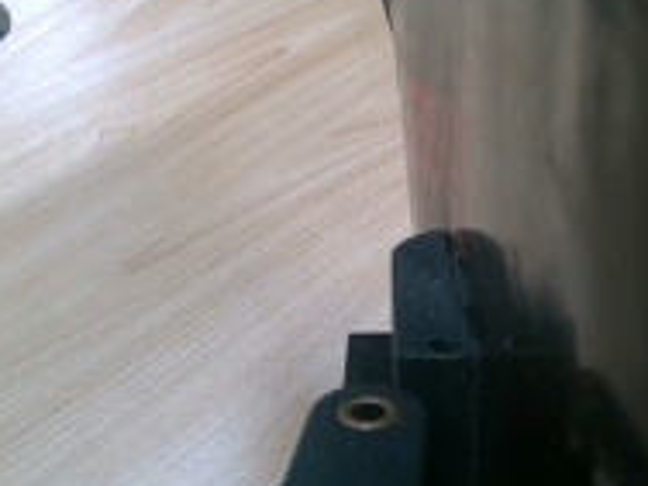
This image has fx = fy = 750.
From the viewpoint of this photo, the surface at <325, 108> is 0.359m away.
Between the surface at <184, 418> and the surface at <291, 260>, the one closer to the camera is the surface at <184, 418>.
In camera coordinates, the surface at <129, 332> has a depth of 0.268m.
